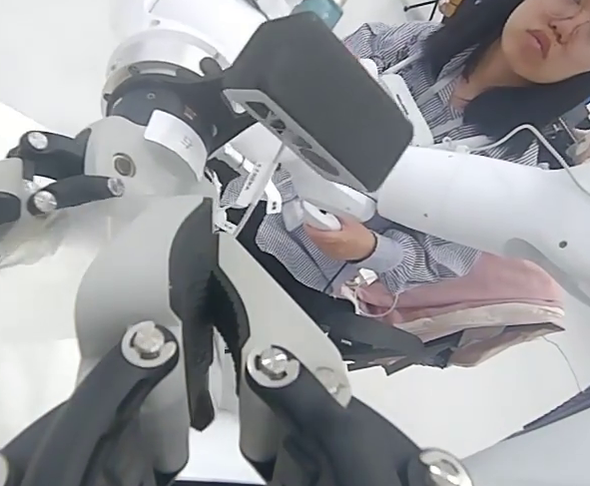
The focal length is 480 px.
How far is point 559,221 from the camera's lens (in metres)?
0.403

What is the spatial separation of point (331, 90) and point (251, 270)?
0.243ft

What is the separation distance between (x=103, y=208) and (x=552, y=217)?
14.14 inches

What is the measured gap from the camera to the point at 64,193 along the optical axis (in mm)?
166

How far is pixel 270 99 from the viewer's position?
152 millimetres

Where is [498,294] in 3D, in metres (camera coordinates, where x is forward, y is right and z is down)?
(1.139, 0.454, 0.116)

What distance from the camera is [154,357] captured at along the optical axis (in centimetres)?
8.4

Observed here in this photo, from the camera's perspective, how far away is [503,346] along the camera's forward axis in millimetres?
1235

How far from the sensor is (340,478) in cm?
7.0

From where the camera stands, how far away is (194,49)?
238 millimetres

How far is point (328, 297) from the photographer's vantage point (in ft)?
3.387

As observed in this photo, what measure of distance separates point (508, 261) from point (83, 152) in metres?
1.126

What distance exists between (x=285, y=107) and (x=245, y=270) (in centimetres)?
6.3

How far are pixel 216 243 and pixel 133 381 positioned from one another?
51 millimetres

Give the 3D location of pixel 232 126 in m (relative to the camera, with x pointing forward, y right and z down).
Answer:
(0.243, -0.032, -0.060)

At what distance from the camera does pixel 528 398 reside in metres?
3.375

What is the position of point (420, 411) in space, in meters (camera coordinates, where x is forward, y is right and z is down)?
(2.344, 0.588, 0.795)
